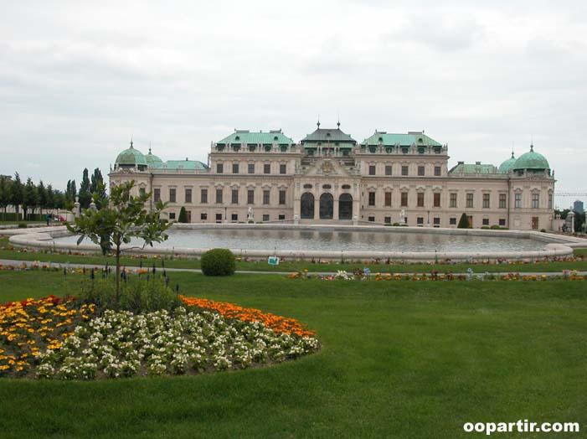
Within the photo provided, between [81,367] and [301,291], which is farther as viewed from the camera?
[301,291]

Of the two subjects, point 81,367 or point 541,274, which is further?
point 541,274

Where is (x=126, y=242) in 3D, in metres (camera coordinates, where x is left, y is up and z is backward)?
(3.99, -0.55, -13.15)

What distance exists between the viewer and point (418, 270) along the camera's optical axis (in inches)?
947

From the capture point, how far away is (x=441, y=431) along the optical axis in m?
7.93

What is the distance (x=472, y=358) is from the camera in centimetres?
1114

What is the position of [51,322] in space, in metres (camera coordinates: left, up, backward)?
(5.05, -2.14, -11.45)

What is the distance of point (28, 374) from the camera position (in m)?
9.23

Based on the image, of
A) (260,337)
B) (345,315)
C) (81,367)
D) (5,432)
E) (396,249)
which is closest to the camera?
(5,432)

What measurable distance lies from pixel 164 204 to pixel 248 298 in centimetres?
587

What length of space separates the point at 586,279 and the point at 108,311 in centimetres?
1798

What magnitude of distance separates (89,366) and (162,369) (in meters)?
1.20

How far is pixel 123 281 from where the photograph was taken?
45.4ft

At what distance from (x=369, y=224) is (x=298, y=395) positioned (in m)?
67.7

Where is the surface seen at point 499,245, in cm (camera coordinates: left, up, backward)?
(-1677, -208, -4466)

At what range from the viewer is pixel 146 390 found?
28.6 feet

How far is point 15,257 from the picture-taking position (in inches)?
1089

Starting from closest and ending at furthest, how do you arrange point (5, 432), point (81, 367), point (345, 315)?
point (5, 432) → point (81, 367) → point (345, 315)

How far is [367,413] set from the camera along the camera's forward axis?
849cm

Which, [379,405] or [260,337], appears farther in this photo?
[260,337]

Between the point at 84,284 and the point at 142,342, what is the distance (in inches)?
145

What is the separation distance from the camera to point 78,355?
1002 centimetres

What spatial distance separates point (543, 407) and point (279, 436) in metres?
4.30
